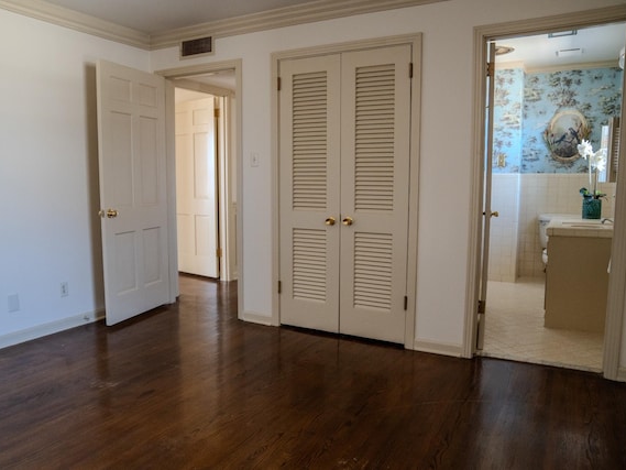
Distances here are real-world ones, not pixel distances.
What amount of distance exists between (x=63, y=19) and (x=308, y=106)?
1971mm

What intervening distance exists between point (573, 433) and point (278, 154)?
2.63 meters

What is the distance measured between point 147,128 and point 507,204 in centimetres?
417

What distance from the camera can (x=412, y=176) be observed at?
3.38 meters

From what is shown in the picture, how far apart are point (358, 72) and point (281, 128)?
2.40 ft

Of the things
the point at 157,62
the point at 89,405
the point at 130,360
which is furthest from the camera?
the point at 157,62

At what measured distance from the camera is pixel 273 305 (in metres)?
3.99

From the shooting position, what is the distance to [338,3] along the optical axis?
11.4 feet

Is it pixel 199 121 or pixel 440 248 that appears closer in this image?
pixel 440 248

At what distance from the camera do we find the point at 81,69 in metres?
3.86

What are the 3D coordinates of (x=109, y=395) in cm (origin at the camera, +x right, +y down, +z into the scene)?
(-113, 90, 269)

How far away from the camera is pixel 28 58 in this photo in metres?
3.46

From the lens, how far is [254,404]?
8.57 feet

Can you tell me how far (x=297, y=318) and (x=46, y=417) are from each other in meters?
1.93

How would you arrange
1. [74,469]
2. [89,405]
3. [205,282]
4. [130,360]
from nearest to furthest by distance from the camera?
[74,469] → [89,405] → [130,360] → [205,282]

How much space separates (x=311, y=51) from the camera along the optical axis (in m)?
3.64

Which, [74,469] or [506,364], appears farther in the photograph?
[506,364]

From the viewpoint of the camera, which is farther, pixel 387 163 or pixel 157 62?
pixel 157 62

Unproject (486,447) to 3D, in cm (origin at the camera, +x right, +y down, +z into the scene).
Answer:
(79, 96, 224)

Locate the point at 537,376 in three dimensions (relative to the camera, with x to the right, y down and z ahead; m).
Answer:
(1.38, 0.87, 3.04)

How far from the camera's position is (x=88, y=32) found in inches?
153

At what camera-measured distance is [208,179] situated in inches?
225

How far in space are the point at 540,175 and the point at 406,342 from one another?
3641 millimetres
